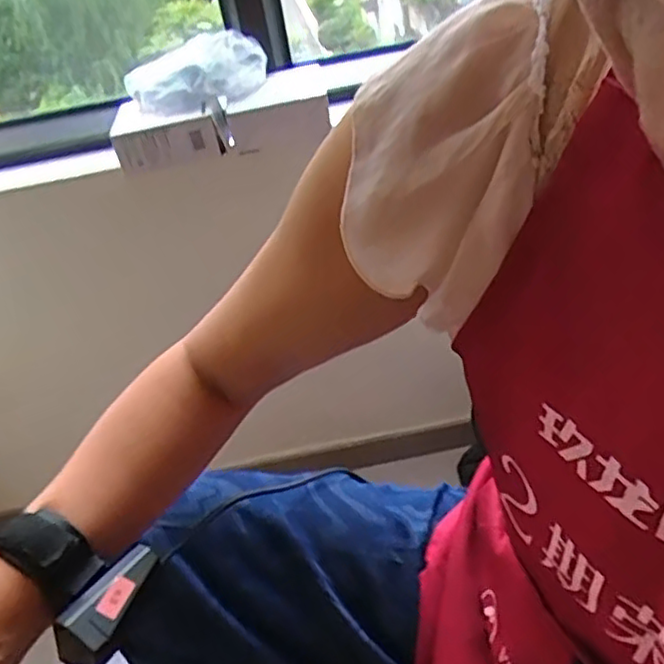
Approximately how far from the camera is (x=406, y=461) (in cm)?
120.2

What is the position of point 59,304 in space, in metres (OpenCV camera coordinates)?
(-0.455, -0.046, 1.120)

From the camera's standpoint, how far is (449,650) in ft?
1.661

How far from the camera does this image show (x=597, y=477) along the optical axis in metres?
0.265

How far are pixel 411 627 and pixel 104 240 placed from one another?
0.726 m

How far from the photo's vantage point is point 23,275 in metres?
1.010

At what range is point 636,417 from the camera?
0.781ft

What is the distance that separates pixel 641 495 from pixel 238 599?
1.232 feet

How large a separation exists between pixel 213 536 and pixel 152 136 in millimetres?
480

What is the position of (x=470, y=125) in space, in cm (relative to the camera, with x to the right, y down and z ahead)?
(5.2, -7.7, 25.1)

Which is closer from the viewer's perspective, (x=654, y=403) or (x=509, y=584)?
(x=654, y=403)

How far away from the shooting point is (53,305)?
3.656 feet

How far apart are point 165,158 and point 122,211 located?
0.167m

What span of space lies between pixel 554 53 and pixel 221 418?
321 millimetres

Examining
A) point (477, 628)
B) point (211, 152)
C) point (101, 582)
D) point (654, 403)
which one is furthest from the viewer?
point (211, 152)

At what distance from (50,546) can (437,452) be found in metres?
0.893

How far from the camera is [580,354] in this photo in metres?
0.251

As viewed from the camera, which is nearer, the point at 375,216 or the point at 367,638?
the point at 375,216

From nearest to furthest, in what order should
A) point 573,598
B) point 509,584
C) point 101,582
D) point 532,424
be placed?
point 532,424 < point 573,598 < point 101,582 < point 509,584

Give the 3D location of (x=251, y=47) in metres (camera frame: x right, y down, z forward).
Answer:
(-0.103, -0.364, 0.857)

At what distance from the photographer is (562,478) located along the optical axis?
290mm

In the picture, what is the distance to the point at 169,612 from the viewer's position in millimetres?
513

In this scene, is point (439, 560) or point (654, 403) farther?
point (439, 560)
